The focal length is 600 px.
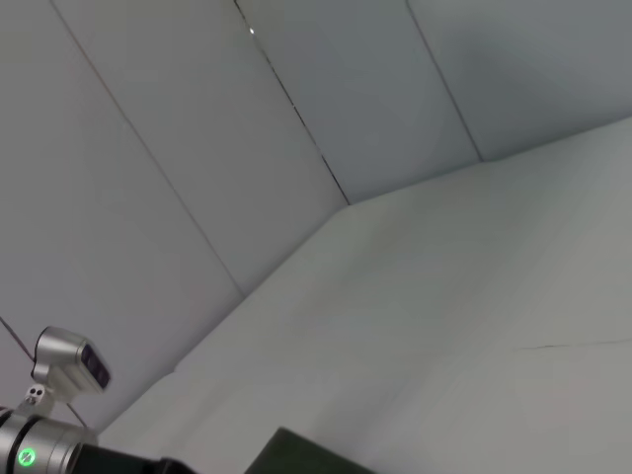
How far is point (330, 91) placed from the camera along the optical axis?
130.8 centimetres

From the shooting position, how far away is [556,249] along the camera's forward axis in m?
0.700

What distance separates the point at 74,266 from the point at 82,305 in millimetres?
68

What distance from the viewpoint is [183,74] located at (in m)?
1.225

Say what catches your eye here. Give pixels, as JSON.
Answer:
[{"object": "shirt", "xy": [307, 459]}]

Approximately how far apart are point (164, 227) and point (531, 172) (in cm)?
66.5

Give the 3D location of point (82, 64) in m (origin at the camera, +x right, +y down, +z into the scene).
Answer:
(-0.432, -0.315, 1.091)

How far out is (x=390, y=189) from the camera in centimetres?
134.5

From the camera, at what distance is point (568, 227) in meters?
0.734

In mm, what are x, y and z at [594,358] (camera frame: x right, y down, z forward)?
(225, 99, 498)

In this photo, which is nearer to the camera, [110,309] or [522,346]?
[522,346]

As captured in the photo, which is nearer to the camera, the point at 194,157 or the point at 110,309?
the point at 110,309

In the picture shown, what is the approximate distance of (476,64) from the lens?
41.88 inches

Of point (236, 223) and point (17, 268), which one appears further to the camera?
point (236, 223)

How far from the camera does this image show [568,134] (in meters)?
1.026

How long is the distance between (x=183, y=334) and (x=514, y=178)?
65.7 cm

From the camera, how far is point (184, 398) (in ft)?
3.001

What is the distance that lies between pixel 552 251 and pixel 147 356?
0.720 metres
